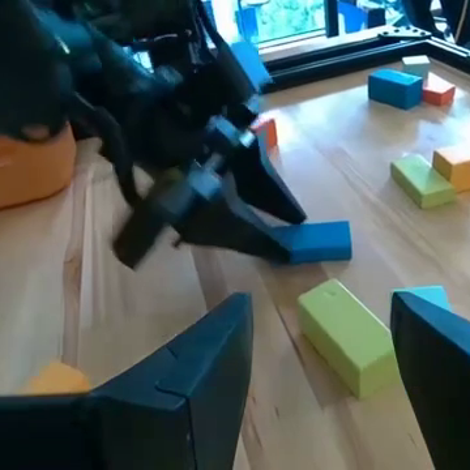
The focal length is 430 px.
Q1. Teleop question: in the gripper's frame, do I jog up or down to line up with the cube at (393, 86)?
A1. up

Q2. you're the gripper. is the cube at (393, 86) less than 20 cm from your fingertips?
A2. no

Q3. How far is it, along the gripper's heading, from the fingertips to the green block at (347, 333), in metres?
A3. 0.097 m

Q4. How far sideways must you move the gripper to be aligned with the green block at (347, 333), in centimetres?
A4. right: 2.1 cm

